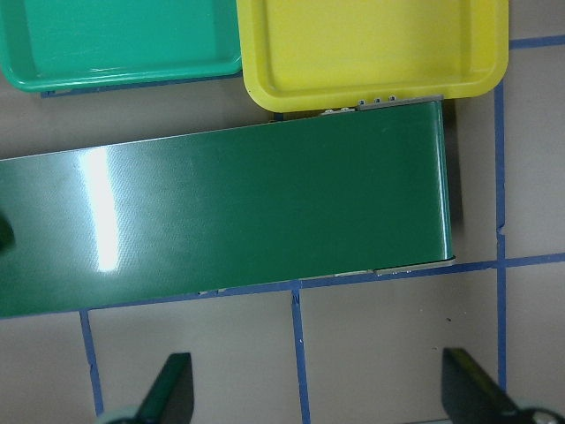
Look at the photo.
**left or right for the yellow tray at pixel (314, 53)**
Right.

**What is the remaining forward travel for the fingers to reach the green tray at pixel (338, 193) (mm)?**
Around 234 millimeters.

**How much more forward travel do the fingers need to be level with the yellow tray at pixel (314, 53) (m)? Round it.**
Around 0.30 meters.

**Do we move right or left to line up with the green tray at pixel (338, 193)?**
Right.

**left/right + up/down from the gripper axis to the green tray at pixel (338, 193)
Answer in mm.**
39 millimeters to the right and 49 millimeters up.

